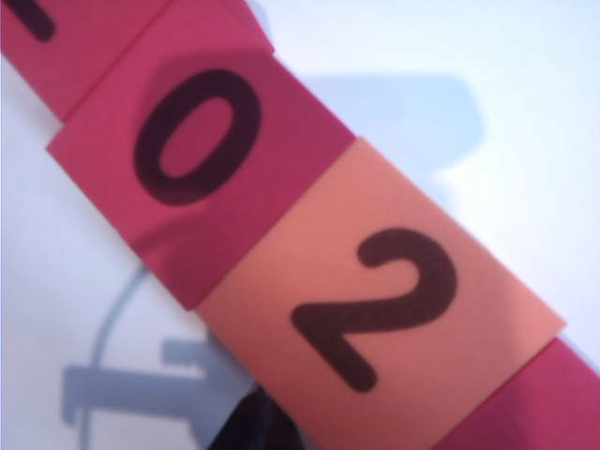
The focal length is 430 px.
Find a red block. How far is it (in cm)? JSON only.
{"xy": [197, 142], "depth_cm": 8.7}
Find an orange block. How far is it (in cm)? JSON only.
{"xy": [380, 323], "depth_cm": 7.9}
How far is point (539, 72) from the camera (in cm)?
12.3
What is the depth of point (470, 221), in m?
0.126
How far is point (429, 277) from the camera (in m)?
0.078
